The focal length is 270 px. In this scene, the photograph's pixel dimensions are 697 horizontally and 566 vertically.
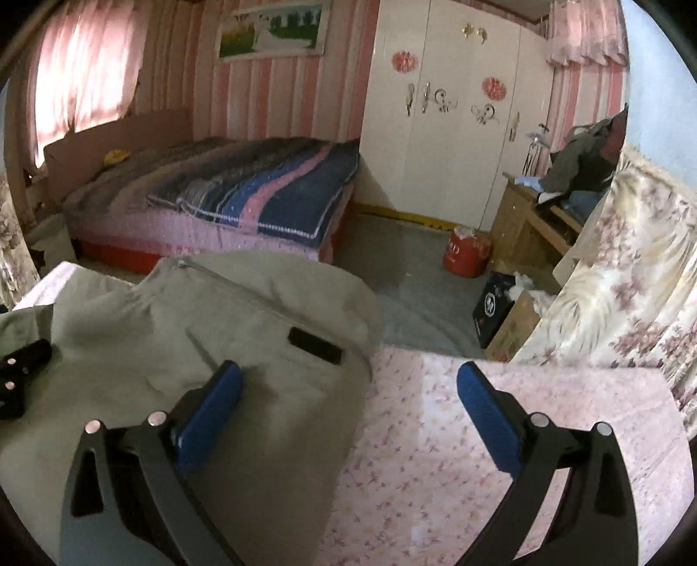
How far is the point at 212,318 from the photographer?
14.7cm

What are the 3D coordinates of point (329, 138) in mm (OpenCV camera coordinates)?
(-213, -1569, 2545)

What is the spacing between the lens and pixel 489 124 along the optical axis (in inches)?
67.69

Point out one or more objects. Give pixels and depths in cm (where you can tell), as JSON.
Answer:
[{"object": "dark box", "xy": [492, 305], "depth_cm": 120.6}, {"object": "striped blanket", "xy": [262, 187], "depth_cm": 108.0}, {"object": "wooden desk", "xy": [536, 218], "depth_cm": 113.9}, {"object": "floral curtain", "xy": [632, 283]}, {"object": "garment", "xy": [240, 314], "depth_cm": 15.1}, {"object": "red container", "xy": [466, 253], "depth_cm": 163.4}]

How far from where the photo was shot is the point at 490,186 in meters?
2.03

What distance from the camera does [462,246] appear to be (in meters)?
1.64

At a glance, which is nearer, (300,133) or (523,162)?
(523,162)

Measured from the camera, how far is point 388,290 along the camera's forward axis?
1.51 metres

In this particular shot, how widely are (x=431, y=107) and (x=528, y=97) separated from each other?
935mm

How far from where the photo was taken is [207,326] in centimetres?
14.2

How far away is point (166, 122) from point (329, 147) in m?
2.00

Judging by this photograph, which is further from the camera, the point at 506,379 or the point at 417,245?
the point at 417,245

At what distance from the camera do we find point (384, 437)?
155 mm

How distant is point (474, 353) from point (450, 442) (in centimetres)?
120.4

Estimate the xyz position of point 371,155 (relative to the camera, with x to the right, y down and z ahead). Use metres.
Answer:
(0.185, -1.107, 2.082)

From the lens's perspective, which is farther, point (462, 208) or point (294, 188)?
point (462, 208)

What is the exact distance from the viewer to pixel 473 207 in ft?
7.16

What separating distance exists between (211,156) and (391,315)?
5.425ft
